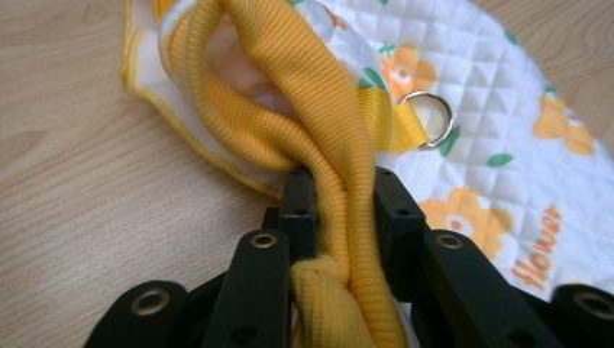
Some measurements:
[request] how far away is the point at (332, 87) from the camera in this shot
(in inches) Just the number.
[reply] 3.5
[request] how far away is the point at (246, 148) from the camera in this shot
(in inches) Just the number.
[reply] 3.9
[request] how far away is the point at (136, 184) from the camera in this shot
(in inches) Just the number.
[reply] 4.7
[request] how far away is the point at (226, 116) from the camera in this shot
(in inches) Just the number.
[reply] 3.8
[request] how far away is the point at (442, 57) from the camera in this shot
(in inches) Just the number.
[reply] 6.0
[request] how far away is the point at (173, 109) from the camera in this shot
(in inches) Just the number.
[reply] 4.7
